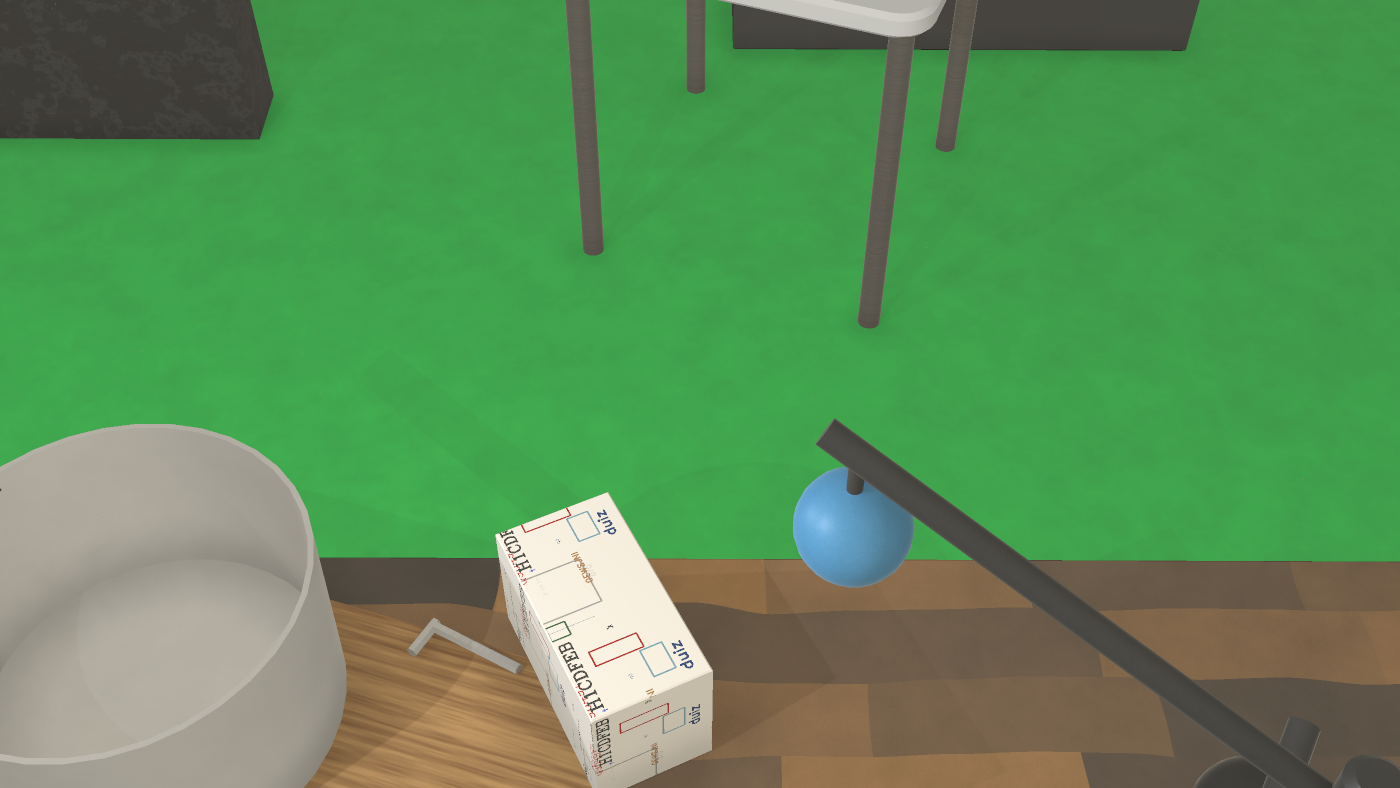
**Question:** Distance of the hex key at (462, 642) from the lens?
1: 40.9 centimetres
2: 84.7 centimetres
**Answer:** 2: 84.7 centimetres

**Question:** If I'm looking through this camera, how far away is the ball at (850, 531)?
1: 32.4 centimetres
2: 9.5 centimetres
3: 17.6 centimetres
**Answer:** 1: 32.4 centimetres

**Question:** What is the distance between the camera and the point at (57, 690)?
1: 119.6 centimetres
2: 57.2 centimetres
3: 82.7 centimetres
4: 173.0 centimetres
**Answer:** 3: 82.7 centimetres

